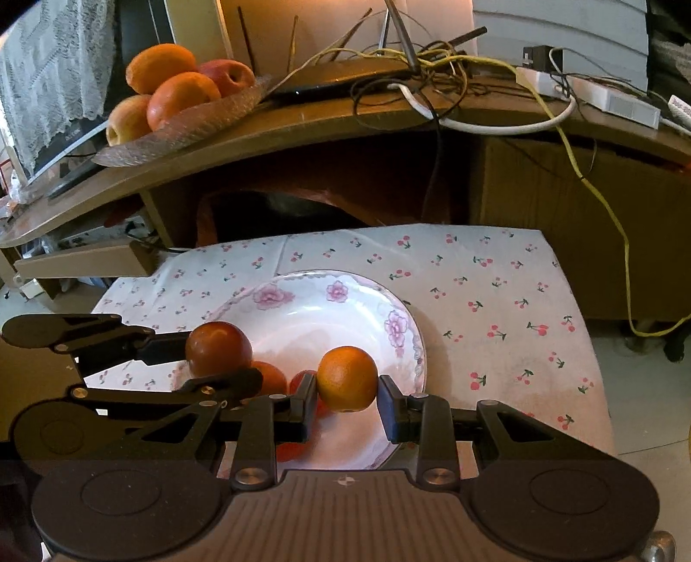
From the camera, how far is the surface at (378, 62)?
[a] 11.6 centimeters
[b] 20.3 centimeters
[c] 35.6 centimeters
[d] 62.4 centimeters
[c]
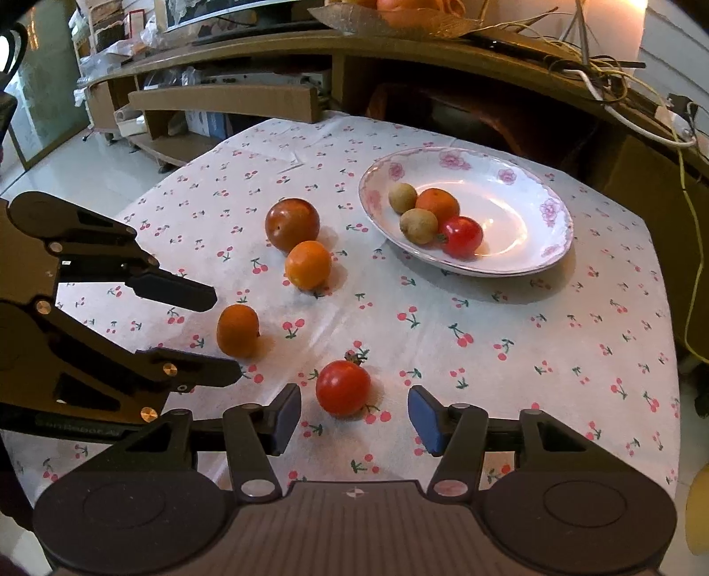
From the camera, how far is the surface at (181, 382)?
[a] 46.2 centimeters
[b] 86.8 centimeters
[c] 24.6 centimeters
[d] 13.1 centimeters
[d]
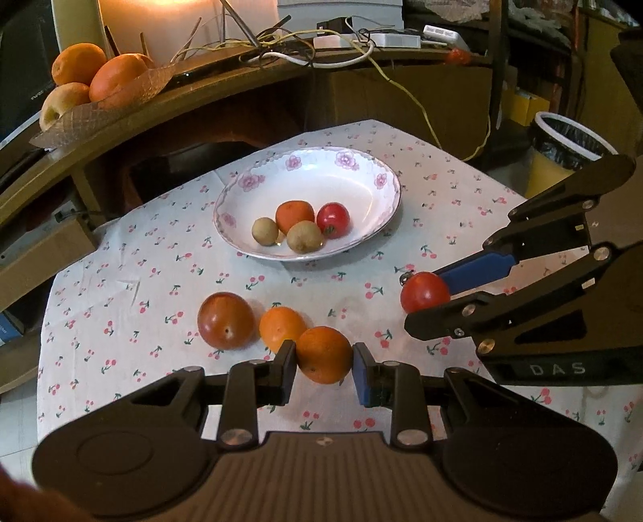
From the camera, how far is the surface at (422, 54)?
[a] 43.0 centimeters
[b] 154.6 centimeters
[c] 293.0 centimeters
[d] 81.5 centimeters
[a]
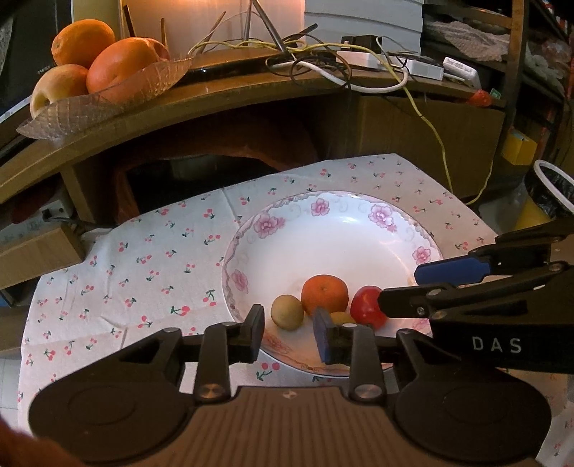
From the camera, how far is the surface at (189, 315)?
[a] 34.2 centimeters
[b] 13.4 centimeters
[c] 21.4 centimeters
[c]
